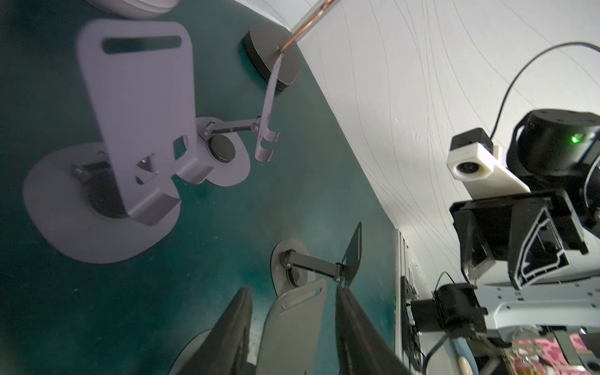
L/R offset to the round base disc at (x=94, y=238) (centimeters) = left by 13.0
